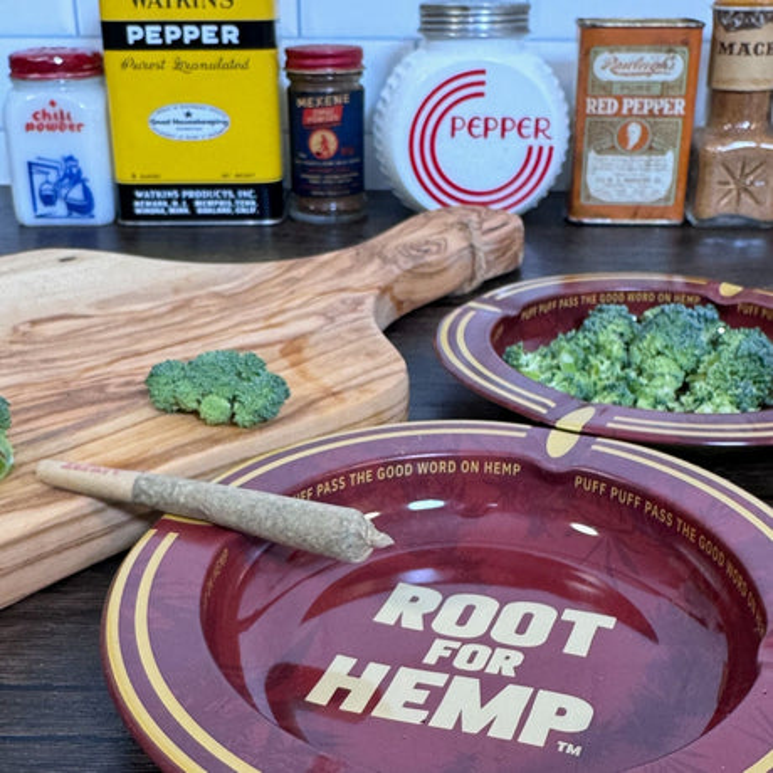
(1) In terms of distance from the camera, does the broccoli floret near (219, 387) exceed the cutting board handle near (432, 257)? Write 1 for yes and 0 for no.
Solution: 0
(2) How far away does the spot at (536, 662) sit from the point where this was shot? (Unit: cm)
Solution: 43.9 cm
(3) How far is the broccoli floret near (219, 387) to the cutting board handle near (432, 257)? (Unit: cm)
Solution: 15.6 cm
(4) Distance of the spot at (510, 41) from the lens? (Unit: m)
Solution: 0.710 m
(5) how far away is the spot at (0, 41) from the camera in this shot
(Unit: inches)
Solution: 31.4 in
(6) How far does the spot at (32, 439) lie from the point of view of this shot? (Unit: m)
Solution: 0.499 m
